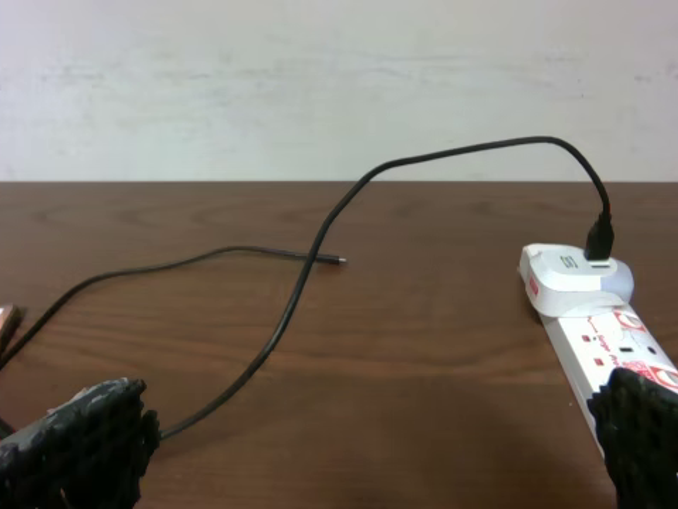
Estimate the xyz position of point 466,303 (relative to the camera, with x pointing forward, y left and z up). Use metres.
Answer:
(0.378, -0.107, -0.041)

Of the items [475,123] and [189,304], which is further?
[475,123]

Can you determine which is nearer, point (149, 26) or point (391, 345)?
point (391, 345)

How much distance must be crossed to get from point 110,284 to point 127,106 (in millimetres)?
274

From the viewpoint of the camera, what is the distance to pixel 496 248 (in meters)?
0.45

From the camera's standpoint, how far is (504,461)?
0.842 ft

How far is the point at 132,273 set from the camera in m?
0.45

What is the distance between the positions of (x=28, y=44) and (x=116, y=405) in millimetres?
646

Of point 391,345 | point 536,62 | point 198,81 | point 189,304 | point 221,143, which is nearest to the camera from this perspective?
point 391,345

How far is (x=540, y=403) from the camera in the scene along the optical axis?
0.29 meters

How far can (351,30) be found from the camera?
1.707 ft

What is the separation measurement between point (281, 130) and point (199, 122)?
0.11m

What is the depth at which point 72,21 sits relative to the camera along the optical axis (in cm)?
54.6

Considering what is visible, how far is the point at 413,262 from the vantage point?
1.424ft

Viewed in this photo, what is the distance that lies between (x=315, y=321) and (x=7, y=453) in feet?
1.00

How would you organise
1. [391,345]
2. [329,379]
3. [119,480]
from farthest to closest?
[391,345], [329,379], [119,480]

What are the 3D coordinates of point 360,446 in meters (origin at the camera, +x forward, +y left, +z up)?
(0.272, -0.013, -0.114)

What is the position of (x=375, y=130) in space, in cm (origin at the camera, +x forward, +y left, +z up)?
(57.7, -4.6, 15.6)

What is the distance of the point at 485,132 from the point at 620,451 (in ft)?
1.74

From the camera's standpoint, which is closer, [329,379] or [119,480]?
[119,480]

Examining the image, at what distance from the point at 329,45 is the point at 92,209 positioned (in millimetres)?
349

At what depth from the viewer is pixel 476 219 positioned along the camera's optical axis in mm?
498

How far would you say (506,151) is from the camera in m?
0.58
